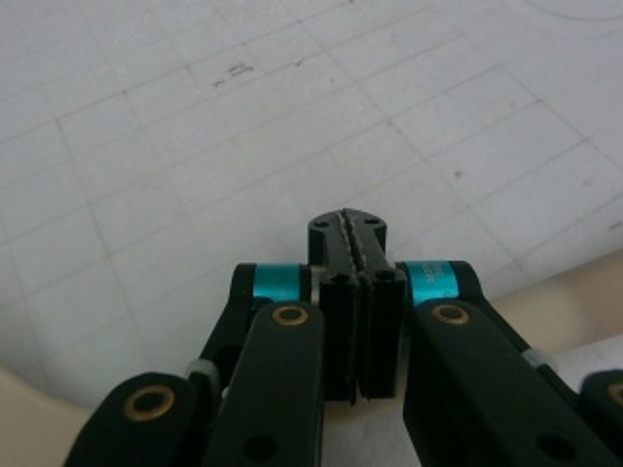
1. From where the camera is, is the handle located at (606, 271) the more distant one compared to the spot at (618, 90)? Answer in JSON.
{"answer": false}
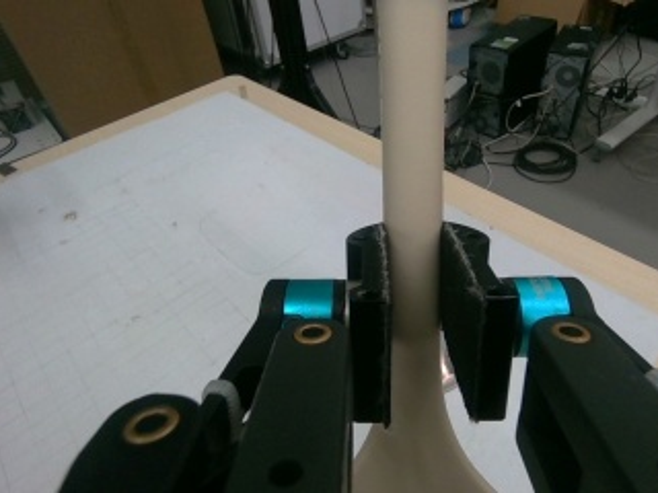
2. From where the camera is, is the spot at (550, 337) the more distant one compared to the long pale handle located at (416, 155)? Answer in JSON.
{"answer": false}
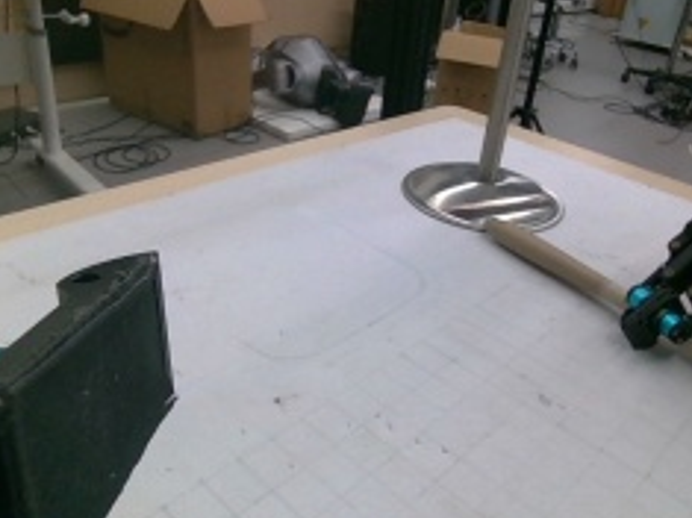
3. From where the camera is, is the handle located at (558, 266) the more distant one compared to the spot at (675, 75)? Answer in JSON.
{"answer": false}
